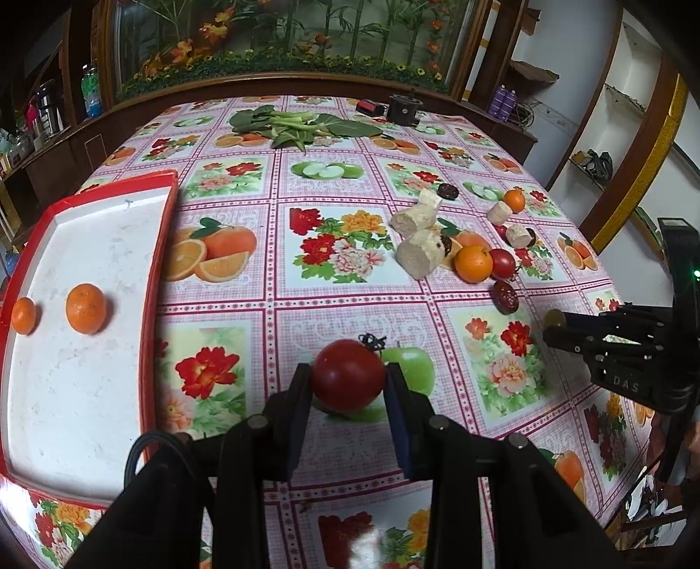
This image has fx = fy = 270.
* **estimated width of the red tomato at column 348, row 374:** 3 centimeters
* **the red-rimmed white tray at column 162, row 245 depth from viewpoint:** 17 centimeters
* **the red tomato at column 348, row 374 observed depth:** 10 centimeters
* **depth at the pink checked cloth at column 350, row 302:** 19 centimeters
